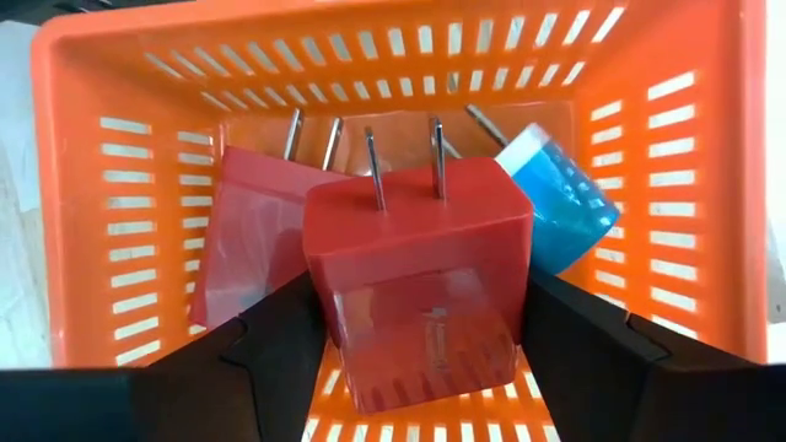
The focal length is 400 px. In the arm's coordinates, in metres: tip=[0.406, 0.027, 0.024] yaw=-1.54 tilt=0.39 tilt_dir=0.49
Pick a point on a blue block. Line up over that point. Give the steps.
Blue block: pixel (559, 203)
Spot straight below the gripper: (430, 288)
Error right in the picture ≈ 0.033 m
Error up in the picture ≈ 0.023 m
Picture right, in the arm's axes = (cos(yaw), sin(yaw)) = (cos(-1.54), sin(-1.54)) = (0.031, -1.000)
Picture up, in the arm's axes = (-sin(yaw), cos(yaw)) = (1.000, 0.031)
Move = error right · picture right + error up · picture up = 0.033 · (0.031, -1.000) + 0.023 · (1.000, 0.031) = (0.024, -0.032) m
New position = tip + move = (0.406, 0.027) + (0.024, -0.032) = (0.430, -0.005) m
Distance to move = √(0.024² + (-0.032)²) = 0.040 m
Already lined up (within 0.02 m)? 0.040 ≥ 0.02, so no
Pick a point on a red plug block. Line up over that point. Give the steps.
Red plug block: pixel (418, 283)
Spot straight below the gripper: (430, 288)
Error right in the picture ≈ 0.000 m
Error up in the picture ≈ 0.006 m
Picture right, in the arm's axes = (cos(yaw), sin(yaw)) = (cos(-1.54), sin(-1.54)) = (0.031, -1.000)
Picture up, in the arm's axes = (-sin(yaw), cos(yaw)) = (1.000, 0.031)
Move = error right · picture right + error up · picture up = 0.000 · (0.031, -1.000) + 0.006 · (1.000, 0.031) = (0.006, 0.000) m
New position = tip + move = (0.406, 0.027) + (0.006, 0.000) = (0.412, 0.027) m
Distance to move = √(0.006² + 0.000²) = 0.006 m
Already lined up (within 0.02 m)? 0.006 < 0.02, so yes
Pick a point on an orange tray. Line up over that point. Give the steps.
Orange tray: pixel (370, 38)
Spot straight below the gripper: (430, 288)
Error right in the picture ≈ -0.013 m
Error up in the picture ≈ 0.061 m
Picture right, in the arm's axes = (cos(yaw), sin(yaw)) = (cos(-1.54), sin(-1.54)) = (0.031, -1.000)
Picture up, in the arm's axes = (-sin(yaw), cos(yaw)) = (1.000, 0.031)
Move = error right · picture right + error up · picture up = -0.013 · (0.031, -1.000) + 0.061 · (1.000, 0.031) = (0.061, 0.015) m
New position = tip + move = (0.406, 0.027) + (0.061, 0.015) = (0.467, 0.042) m
Distance to move = √(0.061² + 0.015²) = 0.063 m
Already lined up (within 0.02 m)? 0.063 ≥ 0.02, so no
